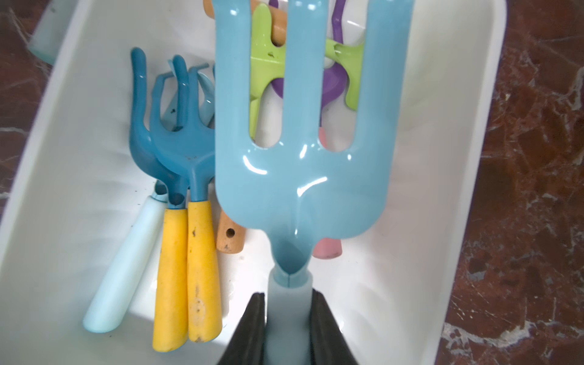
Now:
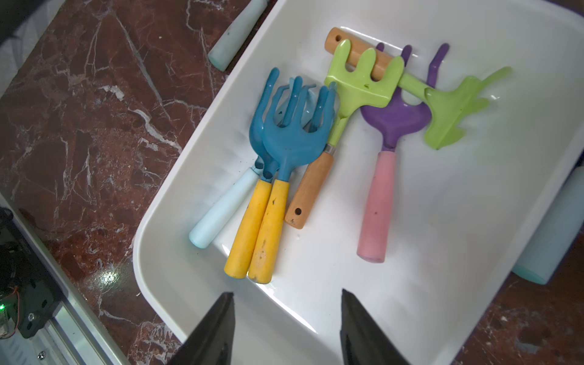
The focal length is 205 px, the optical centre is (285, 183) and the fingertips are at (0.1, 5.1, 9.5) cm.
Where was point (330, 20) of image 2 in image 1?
out of view
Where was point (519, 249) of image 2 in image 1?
[469, 196]
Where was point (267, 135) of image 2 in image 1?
[159, 146]
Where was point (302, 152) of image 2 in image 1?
[214, 157]
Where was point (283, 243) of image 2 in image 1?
[225, 276]
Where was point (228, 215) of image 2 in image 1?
[138, 270]
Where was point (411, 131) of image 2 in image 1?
[332, 98]
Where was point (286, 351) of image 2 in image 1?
out of view
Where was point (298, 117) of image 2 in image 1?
[195, 111]
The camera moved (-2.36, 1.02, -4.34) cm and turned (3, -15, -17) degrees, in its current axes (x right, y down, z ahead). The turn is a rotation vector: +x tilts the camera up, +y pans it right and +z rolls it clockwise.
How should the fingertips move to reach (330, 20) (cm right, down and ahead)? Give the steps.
Same point in image 1: out of view, so can't triangulate
Depth ≈ 23.1 cm
Right of the camera ≈ 5.1 cm
Down from the camera ≈ -17.2 cm
From the fingertips = (right, down, depth) - fingertips = (5.1, -17.2, 23.1) - (0.1, 5.1, 9.5) = (5.0, -22.3, 13.6) cm
Between the fingers? no
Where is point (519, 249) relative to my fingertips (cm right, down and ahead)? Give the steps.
Same point in image 1: (469, 196)
Lens distortion: small
Without the rotation = (469, 196) rotated by (-3, 15, 17) degrees = (582, 296)
Shift in x = 582 - 519 = 63 px
Pixels from centre = 582 - 285 = 297 px
Depth = (focal length × move right - pixels from centre × move ahead) / shift = (205 × (-2.36) - 297 × (-4.34)) / 63 = (-483.8 - (-1288.98)) / 63 = 805.18 / 63 = 12.8 cm
Right of the camera ≈ 14.7 cm
Down from the camera ≈ 3.8 cm
From the fingertips = (right, down, depth) - fingertips = (14.7, 3.8, 12.8) - (0.1, 5.1, 9.5) = (14.6, -1.3, 3.3) cm
Between the fingers? no
